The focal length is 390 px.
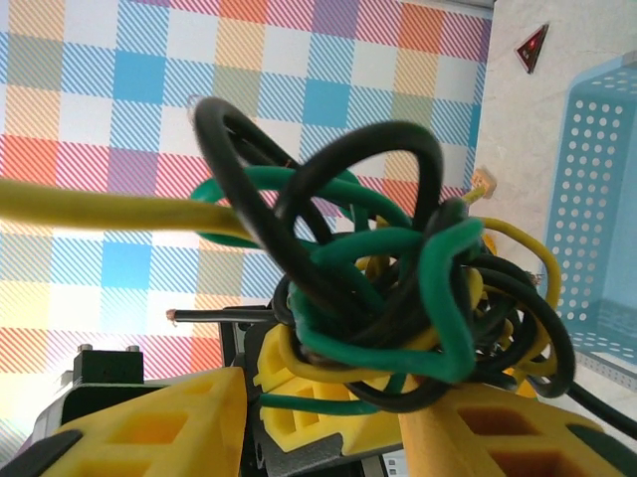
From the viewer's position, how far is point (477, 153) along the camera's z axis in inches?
29.46

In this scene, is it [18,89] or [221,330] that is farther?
[18,89]

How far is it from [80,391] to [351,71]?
2.495ft

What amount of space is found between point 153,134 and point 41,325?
16.29 inches

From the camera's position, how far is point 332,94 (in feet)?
2.500

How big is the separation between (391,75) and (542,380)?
0.788 m

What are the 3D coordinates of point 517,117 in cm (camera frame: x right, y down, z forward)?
(33.4, -20.1, 63.9)

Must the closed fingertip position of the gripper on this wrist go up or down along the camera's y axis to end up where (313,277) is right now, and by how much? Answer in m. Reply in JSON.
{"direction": "up", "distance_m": 0.030}

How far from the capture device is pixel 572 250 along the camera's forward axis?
44.3 cm

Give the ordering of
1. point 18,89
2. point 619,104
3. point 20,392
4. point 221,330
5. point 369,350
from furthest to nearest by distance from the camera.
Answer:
point 20,392 > point 18,89 > point 619,104 > point 221,330 > point 369,350

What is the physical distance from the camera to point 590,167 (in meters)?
0.435

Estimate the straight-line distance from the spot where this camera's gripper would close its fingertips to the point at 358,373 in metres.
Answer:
0.028

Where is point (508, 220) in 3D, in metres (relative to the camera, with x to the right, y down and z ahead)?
(0.319, -0.033, 0.640)

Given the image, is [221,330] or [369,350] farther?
[221,330]

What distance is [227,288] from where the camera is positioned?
0.764 meters

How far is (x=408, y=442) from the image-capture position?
8.2cm

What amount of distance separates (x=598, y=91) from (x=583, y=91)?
0.015 m

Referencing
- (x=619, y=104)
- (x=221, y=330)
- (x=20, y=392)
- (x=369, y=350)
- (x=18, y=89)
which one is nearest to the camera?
(x=369, y=350)

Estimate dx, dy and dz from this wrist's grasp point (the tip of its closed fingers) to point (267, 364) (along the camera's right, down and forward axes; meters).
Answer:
(-0.018, 0.008, 0.043)

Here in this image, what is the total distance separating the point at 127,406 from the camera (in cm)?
7.2

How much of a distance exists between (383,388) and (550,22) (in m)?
0.703

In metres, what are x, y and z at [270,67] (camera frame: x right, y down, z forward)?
(-0.083, -0.329, 0.740)

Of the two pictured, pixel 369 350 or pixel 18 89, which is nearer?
pixel 369 350

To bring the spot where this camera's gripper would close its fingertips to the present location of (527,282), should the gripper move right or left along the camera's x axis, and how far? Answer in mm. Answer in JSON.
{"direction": "right", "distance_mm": 41}

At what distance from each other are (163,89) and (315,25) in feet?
1.022

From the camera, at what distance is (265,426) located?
0.418 ft

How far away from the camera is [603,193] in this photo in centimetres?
43.8
